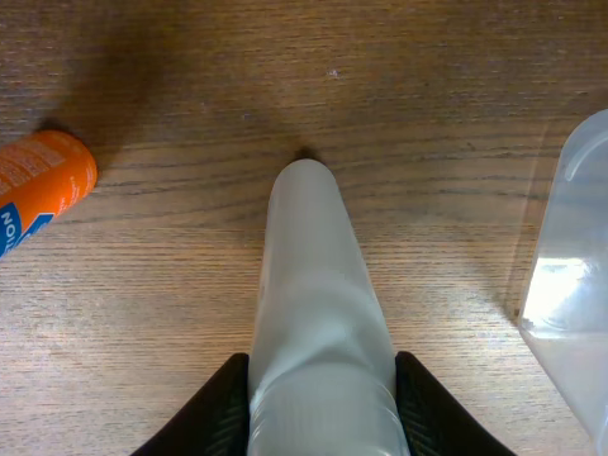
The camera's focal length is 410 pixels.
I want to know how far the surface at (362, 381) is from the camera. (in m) approx. 0.075 meters
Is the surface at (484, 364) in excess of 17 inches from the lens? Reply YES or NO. NO
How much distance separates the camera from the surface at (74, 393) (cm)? approx. 21.1 centimeters
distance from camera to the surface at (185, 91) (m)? approx. 0.154 meters
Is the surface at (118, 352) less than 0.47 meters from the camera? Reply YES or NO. YES
